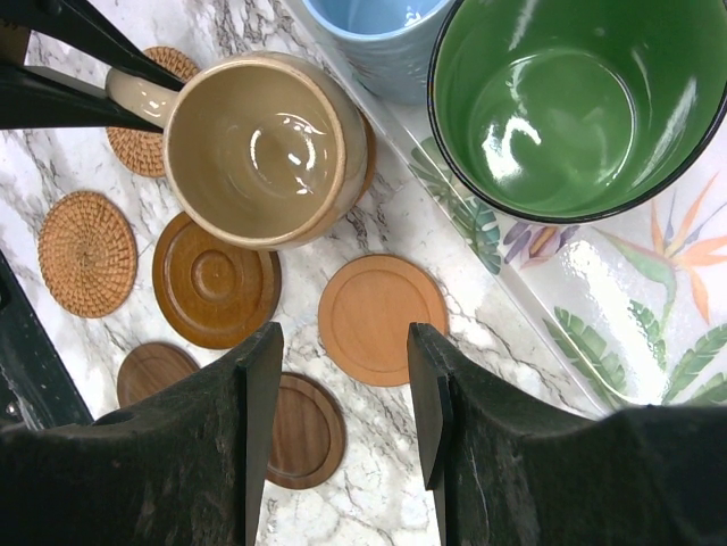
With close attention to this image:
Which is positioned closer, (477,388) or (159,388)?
(477,388)

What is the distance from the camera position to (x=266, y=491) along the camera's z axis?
350 millimetres

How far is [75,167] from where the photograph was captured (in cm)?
38.0

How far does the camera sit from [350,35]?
203 millimetres

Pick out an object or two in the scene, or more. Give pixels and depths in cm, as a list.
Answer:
- light wooden coaster [381, 320]: 30.2 cm
- green cup [545, 102]: 25.0 cm

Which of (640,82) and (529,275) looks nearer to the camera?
(640,82)

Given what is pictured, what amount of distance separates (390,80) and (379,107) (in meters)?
0.045

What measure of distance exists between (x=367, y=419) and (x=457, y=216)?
15.5 centimetres

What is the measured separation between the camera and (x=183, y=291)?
346mm

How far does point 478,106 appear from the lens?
259mm

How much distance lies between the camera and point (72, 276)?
1.266 feet

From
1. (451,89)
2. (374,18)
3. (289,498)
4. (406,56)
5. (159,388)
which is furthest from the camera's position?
(159,388)

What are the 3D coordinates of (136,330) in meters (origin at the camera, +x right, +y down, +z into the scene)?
(-0.193, 0.047, 0.375)

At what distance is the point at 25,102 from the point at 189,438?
18.7cm

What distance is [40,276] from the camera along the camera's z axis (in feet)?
1.325

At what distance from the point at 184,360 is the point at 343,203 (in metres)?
0.212

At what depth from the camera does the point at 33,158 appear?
39.4cm

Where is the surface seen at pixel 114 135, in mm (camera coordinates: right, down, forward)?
(-204, -113, 359)
